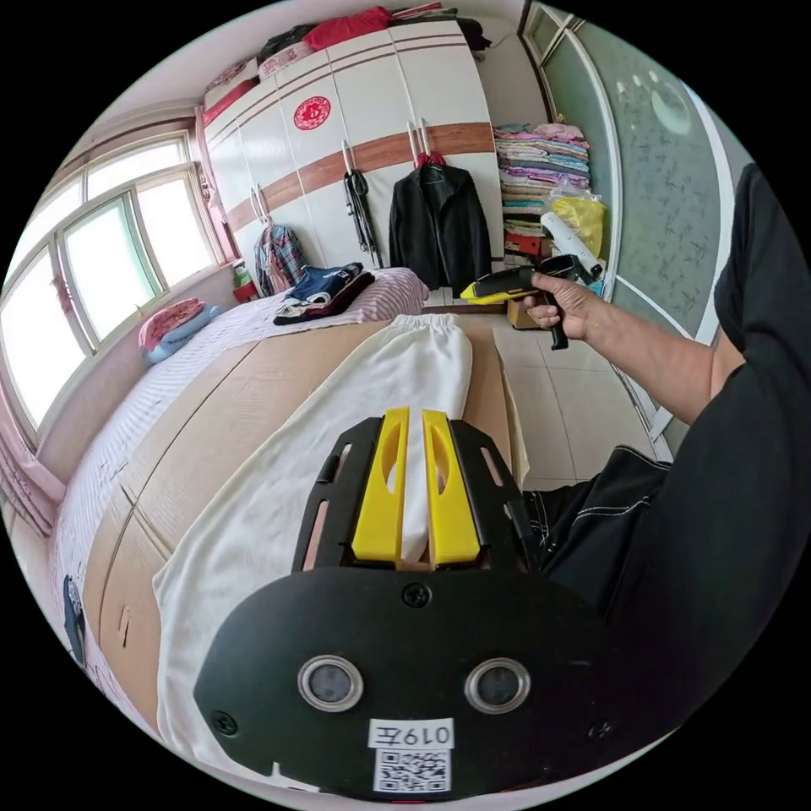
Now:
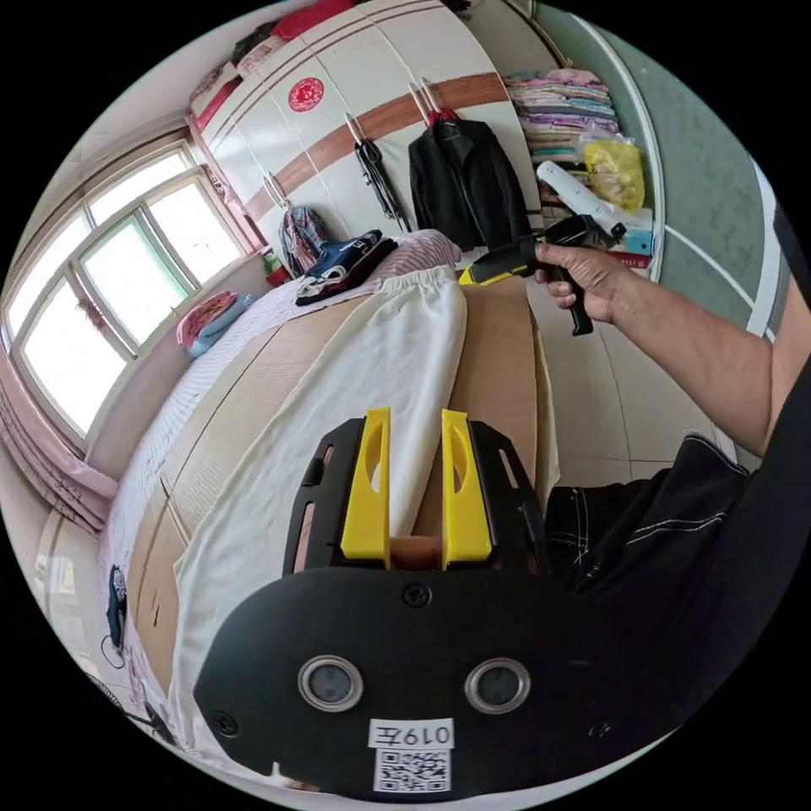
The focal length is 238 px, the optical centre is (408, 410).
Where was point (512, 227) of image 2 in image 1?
[476, 271]
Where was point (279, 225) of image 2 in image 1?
[256, 241]
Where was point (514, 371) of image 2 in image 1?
[489, 398]
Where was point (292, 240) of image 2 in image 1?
[267, 257]
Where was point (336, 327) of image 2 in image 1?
[324, 350]
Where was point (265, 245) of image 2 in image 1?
[238, 258]
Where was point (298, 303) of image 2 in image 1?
[276, 322]
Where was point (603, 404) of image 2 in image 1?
[550, 432]
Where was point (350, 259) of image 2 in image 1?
[334, 287]
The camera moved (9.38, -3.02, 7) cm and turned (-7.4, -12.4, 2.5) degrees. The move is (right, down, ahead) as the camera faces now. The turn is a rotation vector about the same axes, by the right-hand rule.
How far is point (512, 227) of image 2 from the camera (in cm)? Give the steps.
In image 1: (476, 271)
Lens distortion: too large to triangulate
Depth by eye: about 147.4 cm
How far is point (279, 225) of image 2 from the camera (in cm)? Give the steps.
In image 1: (256, 241)
Lens distortion: too large to triangulate
Depth by eye: about 219.9 cm
